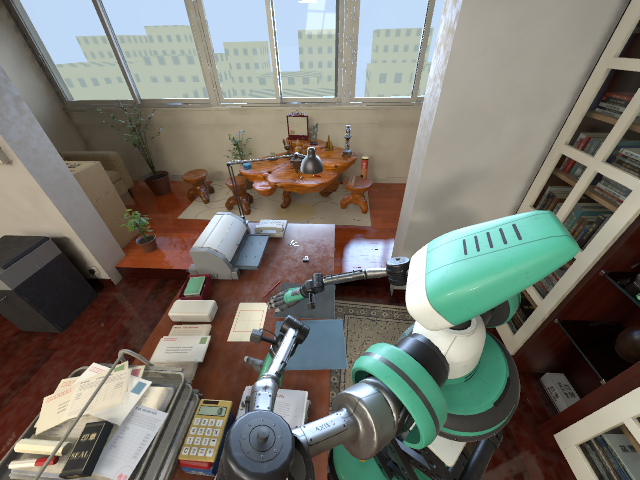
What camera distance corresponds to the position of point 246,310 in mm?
1197

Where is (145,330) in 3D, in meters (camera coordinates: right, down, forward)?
(-1.346, 0.698, 1.961)

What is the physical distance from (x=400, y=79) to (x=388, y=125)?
46441 millimetres

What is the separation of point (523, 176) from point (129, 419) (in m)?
2.031

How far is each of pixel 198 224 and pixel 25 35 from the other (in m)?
2.773

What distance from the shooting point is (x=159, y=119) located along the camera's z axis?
10.480 ft

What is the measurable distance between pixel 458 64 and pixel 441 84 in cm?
9.5

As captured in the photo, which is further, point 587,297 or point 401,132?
point 401,132

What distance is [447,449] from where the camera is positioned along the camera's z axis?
631mm

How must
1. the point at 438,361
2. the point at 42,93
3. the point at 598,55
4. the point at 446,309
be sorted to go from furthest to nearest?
1. the point at 42,93
2. the point at 598,55
3. the point at 438,361
4. the point at 446,309

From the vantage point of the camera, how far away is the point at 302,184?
2.466 meters

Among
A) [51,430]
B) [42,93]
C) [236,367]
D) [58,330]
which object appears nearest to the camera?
[51,430]

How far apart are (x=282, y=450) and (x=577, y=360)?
203.3 cm

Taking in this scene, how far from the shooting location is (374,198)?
320.6 cm

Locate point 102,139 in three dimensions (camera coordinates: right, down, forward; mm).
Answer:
(-2928, -1353, 3424)

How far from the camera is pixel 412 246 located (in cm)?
183.4

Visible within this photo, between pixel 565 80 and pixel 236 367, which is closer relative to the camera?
pixel 236 367

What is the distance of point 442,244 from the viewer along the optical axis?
546 mm

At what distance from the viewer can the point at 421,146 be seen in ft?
4.917

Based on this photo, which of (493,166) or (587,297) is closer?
(587,297)

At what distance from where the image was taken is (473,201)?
158.4cm

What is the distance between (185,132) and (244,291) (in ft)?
9.622

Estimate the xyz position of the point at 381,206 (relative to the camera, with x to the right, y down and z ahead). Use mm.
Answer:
(738, -402, 3050)
